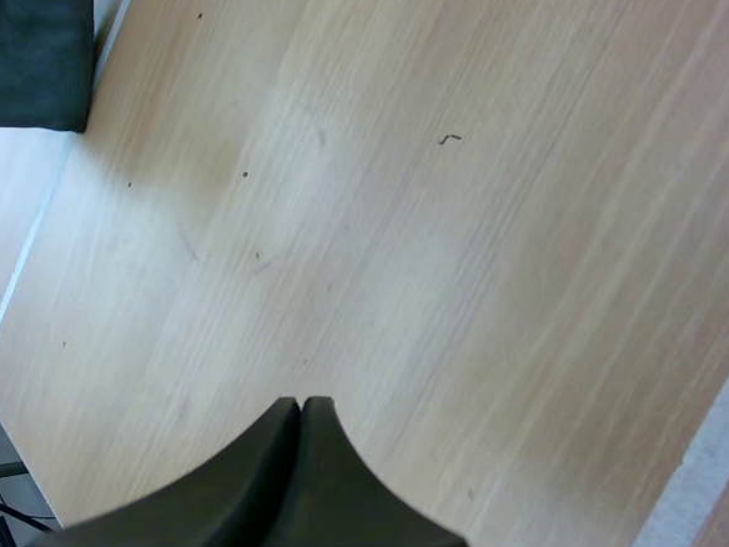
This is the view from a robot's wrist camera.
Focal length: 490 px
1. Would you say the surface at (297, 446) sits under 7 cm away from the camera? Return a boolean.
False
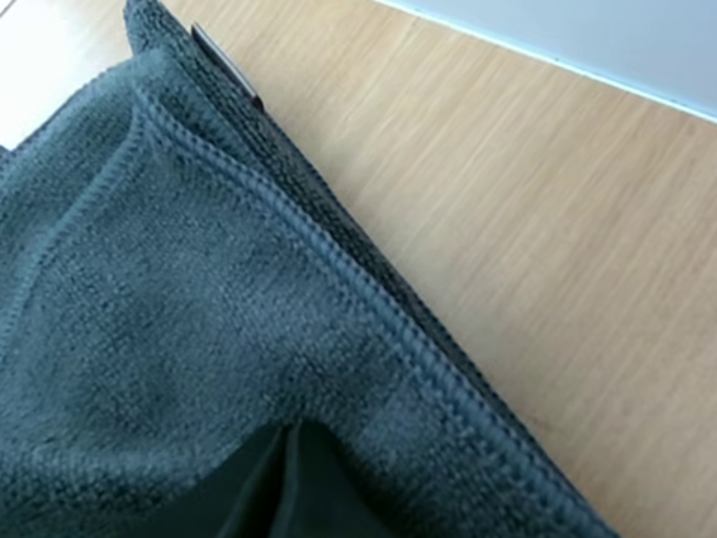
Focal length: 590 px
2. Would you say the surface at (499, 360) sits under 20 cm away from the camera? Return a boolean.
True
